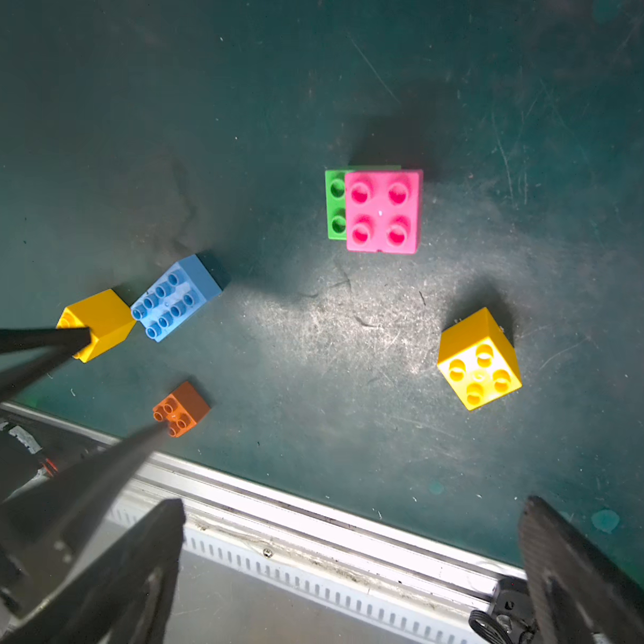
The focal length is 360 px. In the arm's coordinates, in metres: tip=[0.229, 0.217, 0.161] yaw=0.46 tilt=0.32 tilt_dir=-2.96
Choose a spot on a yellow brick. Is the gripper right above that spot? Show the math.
Yellow brick: pixel (478, 365)
Spot straight below the gripper: (417, 310)
Gap right in the image ≈ 0.037 m
Gap up in the image ≈ -0.009 m
Image right, in the arm's axes = (cos(yaw), sin(yaw)) = (cos(0.46), sin(0.46)) = (0.896, 0.444)
Image up, in the arm's axes = (-sin(yaw), cos(yaw)) = (-0.444, 0.896)
Move = gap right × image right + gap up × image up = 0.037 × (0.896, 0.444) + (-0.009) × (-0.444, 0.896) = (0.037, 0.008) m
Goal = tip + move = (0.229, 0.217) + (0.037, 0.008) = (0.266, 0.225) m
Distance to move = √(0.037² + 0.008²) = 0.038 m
Lined up (within 0.02 m)? 0.038 ≥ 0.02, so no
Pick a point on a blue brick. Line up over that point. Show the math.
Blue brick: pixel (185, 287)
Spot straight below the gripper: (417, 310)
Gap right in the image ≈ -0.157 m
Gap up in the image ≈ 0.007 m
Image right, in the arm's axes = (cos(yaw), sin(yaw)) = (cos(0.46), sin(0.46)) = (0.896, 0.444)
Image up, in the arm's axes = (-sin(yaw), cos(yaw)) = (-0.444, 0.896)
Move = gap right × image right + gap up × image up = -0.157 × (0.896, 0.444) + 0.007 × (-0.444, 0.896) = (-0.144, -0.063) m
Goal = tip + move = (0.229, 0.217) + (-0.144, -0.063) = (0.085, 0.154) m
Distance to move = √((-0.144)² + (-0.063)²) = 0.157 m
Lined up before the move (within 0.02 m)? 0.157 ≥ 0.02, so no
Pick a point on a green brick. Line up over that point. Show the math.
Green brick: pixel (335, 175)
Spot straight below the gripper: (417, 310)
Gap right in the image ≈ -0.041 m
Gap up in the image ≈ 0.076 m
Image right, in the arm's axes = (cos(yaw), sin(yaw)) = (cos(0.46), sin(0.46)) = (0.896, 0.444)
Image up, in the arm's axes = (-sin(yaw), cos(yaw)) = (-0.444, 0.896)
Move = gap right × image right + gap up × image up = -0.041 × (0.896, 0.444) + 0.076 × (-0.444, 0.896) = (-0.070, 0.050) m
Goal = tip + move = (0.229, 0.217) + (-0.070, 0.050) = (0.159, 0.267) m
Distance to move = √((-0.070)² + 0.050²) = 0.086 m
Lined up before the move (within 0.02 m)? 0.086 ≥ 0.02, so no
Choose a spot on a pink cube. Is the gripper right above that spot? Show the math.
Pink cube: pixel (382, 193)
Spot straight below the gripper: (417, 310)
Gap right in the image ≈ -0.013 m
Gap up in the image ≈ 0.070 m
Image right, in the arm's axes = (cos(yaw), sin(yaw)) = (cos(0.46), sin(0.46)) = (0.896, 0.444)
Image up, in the arm's axes = (-sin(yaw), cos(yaw)) = (-0.444, 0.896)
Move = gap right × image right + gap up × image up = -0.013 × (0.896, 0.444) + 0.070 × (-0.444, 0.896) = (-0.043, 0.057) m
Goal = tip + move = (0.229, 0.217) + (-0.043, 0.057) = (0.186, 0.274) m
Distance to move = √((-0.043)² + 0.057²) = 0.071 m
Lined up (within 0.02 m)? 0.071 ≥ 0.02, so no
